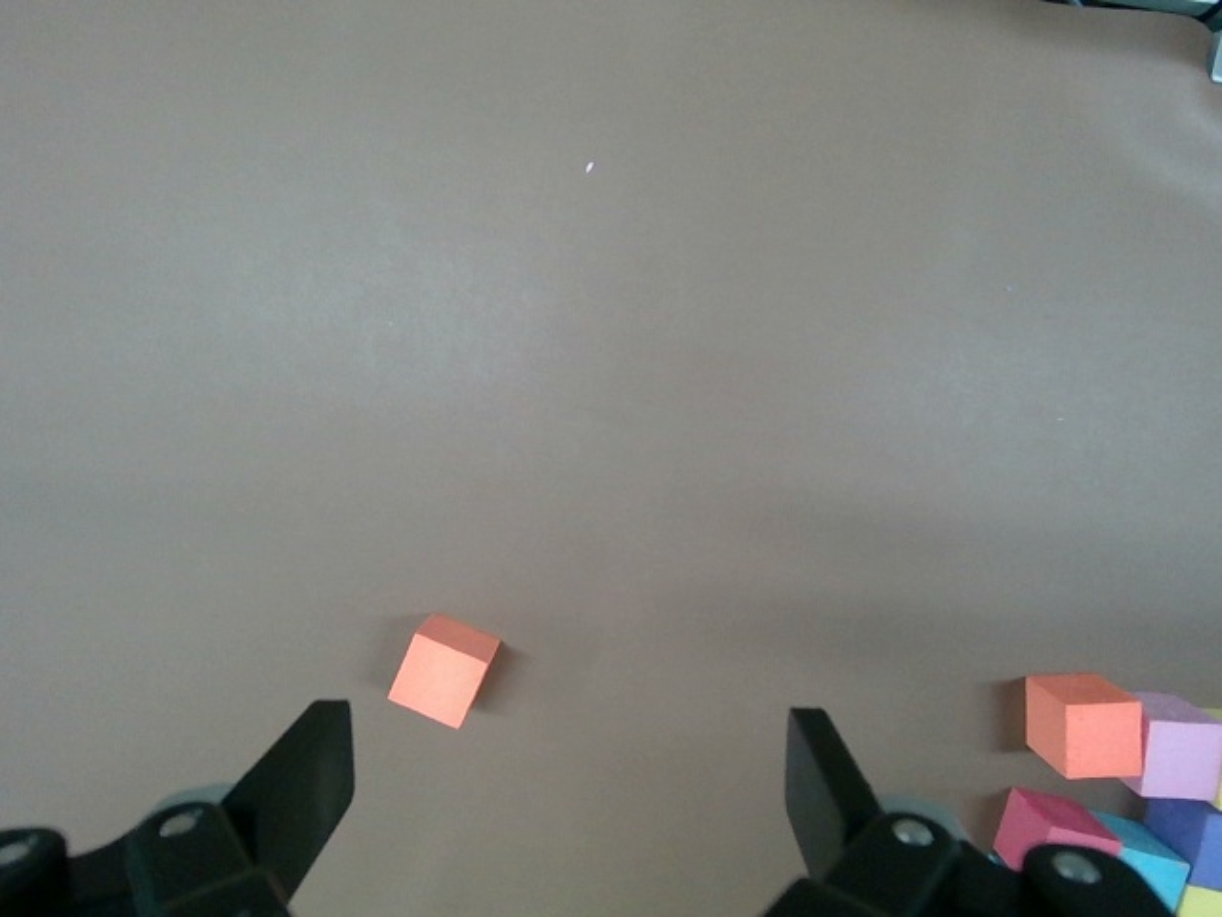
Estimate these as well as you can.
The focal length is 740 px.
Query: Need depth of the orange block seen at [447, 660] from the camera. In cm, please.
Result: 58.1 cm
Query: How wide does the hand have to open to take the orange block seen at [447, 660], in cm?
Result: 6.2 cm
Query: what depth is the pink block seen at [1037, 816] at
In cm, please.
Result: 60.8 cm
